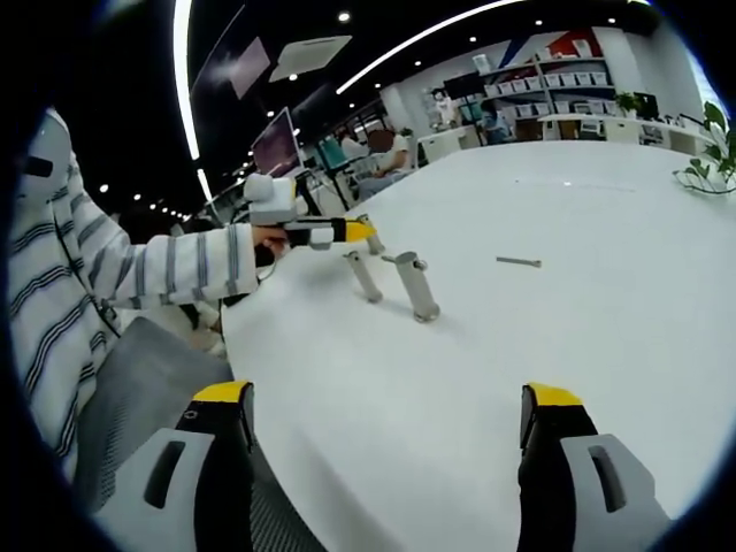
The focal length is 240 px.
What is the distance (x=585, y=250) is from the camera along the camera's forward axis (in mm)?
195

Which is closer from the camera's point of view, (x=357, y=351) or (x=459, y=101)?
(x=357, y=351)

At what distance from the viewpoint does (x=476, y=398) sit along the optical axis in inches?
5.51

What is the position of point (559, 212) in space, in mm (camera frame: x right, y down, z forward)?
(260, -98, 273)

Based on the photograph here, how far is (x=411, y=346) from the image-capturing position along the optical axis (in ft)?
0.671

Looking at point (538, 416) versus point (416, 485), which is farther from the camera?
point (416, 485)

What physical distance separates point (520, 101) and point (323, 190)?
14.637 feet

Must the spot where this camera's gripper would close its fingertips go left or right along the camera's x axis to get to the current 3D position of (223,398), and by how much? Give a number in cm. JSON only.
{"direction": "left", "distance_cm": 7.1}

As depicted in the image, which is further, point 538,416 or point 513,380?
point 513,380

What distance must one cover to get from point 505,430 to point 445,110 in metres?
5.003

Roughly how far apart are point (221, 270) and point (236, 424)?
0.955 feet

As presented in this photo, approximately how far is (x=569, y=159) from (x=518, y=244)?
18.89 inches

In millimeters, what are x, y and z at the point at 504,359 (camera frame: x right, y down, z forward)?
(90, 58, 154)

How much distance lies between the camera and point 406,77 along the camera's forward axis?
437.2 centimetres

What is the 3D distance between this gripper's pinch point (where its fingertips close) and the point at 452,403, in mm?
54

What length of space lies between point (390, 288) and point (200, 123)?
4.328 metres

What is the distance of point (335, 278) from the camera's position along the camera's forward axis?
374 millimetres

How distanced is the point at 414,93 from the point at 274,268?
6067 millimetres

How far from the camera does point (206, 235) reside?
286mm

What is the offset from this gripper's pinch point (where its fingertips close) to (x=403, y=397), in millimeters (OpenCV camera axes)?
(13, 25, 40)

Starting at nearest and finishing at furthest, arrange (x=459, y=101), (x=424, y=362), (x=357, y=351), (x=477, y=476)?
(x=477, y=476), (x=424, y=362), (x=357, y=351), (x=459, y=101)

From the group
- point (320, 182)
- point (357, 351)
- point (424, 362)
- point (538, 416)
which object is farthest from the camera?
point (320, 182)

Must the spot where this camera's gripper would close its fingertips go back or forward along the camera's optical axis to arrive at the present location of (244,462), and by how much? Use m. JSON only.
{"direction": "back", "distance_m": 0.066}

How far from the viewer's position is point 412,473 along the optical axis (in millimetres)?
113

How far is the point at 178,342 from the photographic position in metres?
0.252

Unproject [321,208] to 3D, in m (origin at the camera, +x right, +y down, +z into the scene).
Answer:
(-0.527, -0.640, 2.086)

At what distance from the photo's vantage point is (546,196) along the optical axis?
326 millimetres
